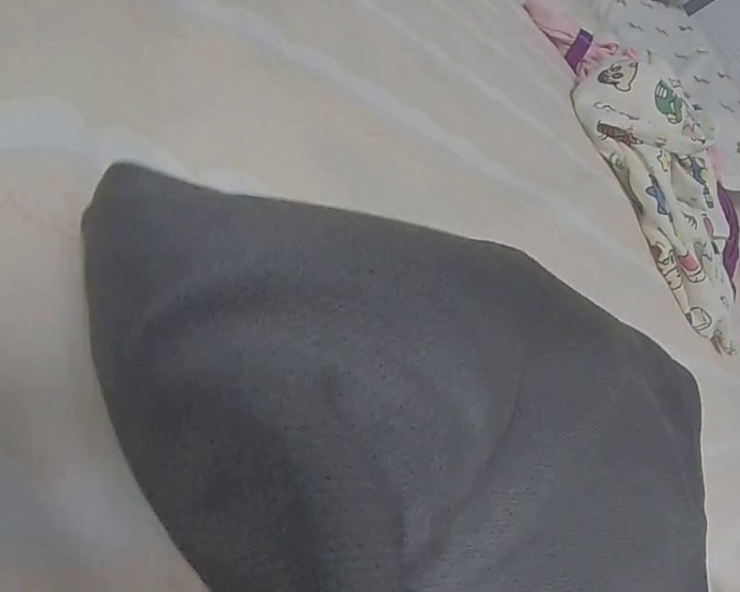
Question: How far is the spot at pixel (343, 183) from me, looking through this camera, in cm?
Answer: 15.5

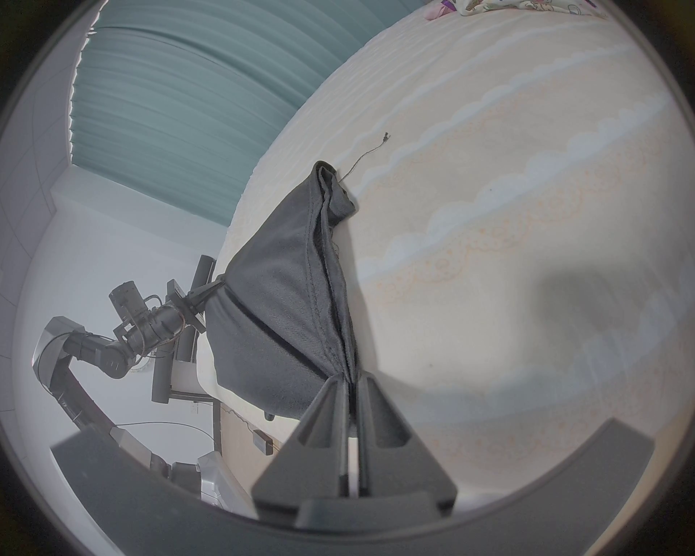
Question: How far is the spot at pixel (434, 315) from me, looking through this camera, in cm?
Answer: 7.1

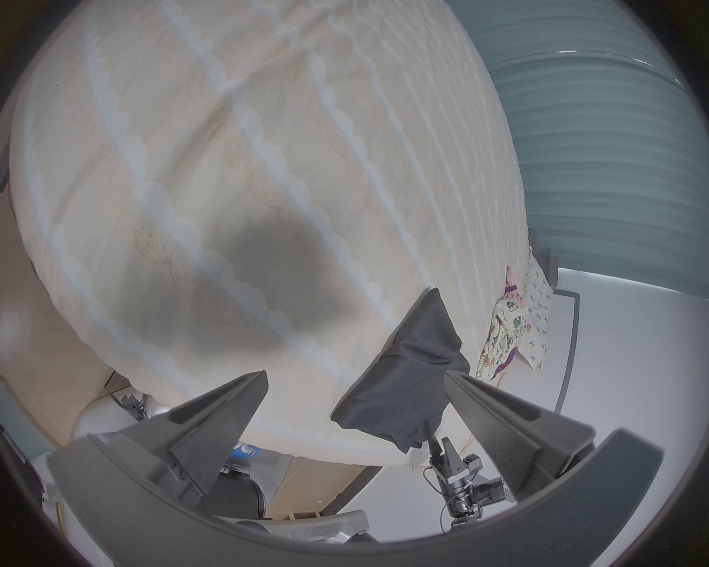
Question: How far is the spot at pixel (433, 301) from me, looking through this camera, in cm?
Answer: 22.9

